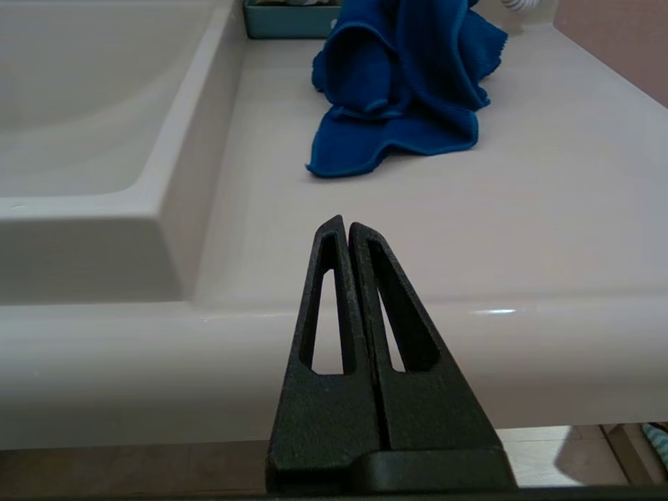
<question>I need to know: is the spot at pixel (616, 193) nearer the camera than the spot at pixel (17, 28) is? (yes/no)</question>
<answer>yes</answer>
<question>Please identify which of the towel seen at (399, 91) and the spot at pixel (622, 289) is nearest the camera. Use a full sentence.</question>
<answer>Measured from the camera, the closer of the towel seen at (399, 91) and the spot at pixel (622, 289) is the spot at pixel (622, 289).</answer>
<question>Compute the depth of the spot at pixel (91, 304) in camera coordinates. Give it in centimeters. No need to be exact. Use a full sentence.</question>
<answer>From where the picture was taken, the spot at pixel (91, 304) is about 21 centimeters away.</answer>
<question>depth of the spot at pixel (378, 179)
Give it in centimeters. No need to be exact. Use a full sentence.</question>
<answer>Measured from the camera, the spot at pixel (378, 179) is 29 centimeters away.</answer>
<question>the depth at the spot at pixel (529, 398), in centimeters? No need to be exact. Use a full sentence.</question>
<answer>The range from the camera to the spot at pixel (529, 398) is 23 centimeters.</answer>
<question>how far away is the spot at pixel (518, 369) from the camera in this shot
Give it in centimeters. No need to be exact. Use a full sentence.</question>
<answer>The spot at pixel (518, 369) is at a depth of 22 centimeters.</answer>
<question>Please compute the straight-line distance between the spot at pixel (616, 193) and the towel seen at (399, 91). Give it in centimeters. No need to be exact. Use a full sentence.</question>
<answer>Measured point to point, the spot at pixel (616, 193) and the towel seen at (399, 91) are 16 centimeters apart.</answer>
